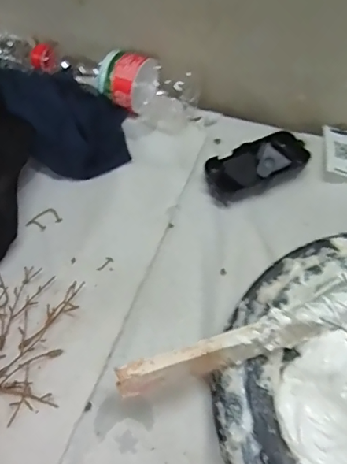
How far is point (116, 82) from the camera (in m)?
0.529
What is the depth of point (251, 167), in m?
0.488
